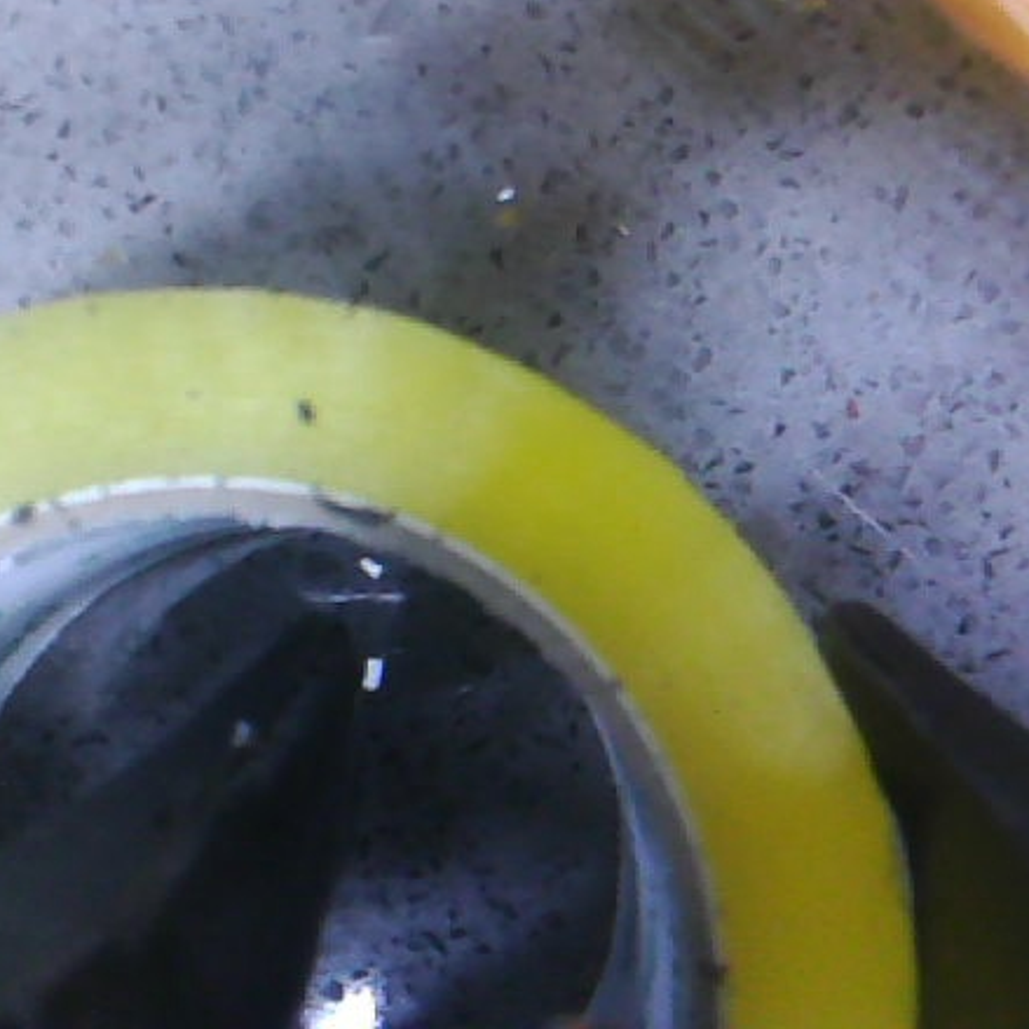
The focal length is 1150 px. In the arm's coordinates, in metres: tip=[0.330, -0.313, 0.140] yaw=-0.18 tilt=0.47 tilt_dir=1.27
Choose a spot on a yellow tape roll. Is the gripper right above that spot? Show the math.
Yellow tape roll: pixel (66, 397)
Spot straight below the gripper: (576, 748)
Gap right in the image ≈ -0.040 m
Gap up in the image ≈ 0.029 m
Image right, in the arm's axes = (cos(yaw), sin(yaw)) = (cos(-0.18), sin(-0.18)) = (0.984, -0.179)
Image up, in the arm's axes = (-sin(yaw), cos(yaw)) = (0.179, 0.984)
Move = gap right × image right + gap up × image up = -0.040 × (0.984, -0.179) + 0.029 × (0.179, 0.984) = (-0.034, 0.036) m
Target = tip + move = (0.330, -0.313) + (-0.034, 0.036) = (0.296, -0.277) m
Distance to move = √((-0.034)² + 0.036²) = 0.050 m
Lined up (within 0.02 m)? 0.050 ≥ 0.02, so no
